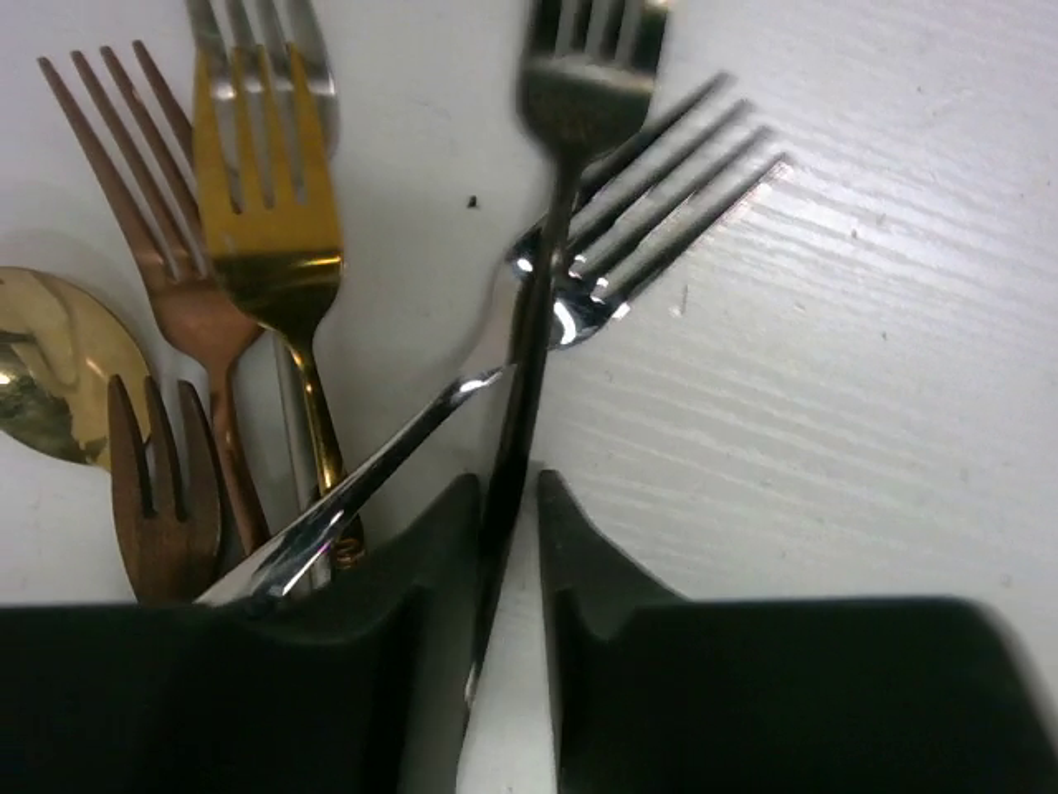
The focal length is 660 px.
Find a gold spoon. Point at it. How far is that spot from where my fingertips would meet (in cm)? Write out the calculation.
Where the fingertips would meet: at (509, 486), depth ≈ 14.9 cm
Gold spoon: at (63, 346), depth ≈ 13.2 cm
Forward = object depth − fingertip depth = 13.2 − 14.9 = -1.7 cm
Right of the fingertips ≈ -9.0 cm
Down from the fingertips ≈ -3.0 cm
Distance = √(forward² + right² + down²) = √((-1.7)² + (-9.0)² + (-3.0)²) = 9.6 cm
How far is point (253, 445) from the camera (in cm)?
15.1
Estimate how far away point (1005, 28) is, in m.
0.127
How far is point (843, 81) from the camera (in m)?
0.130
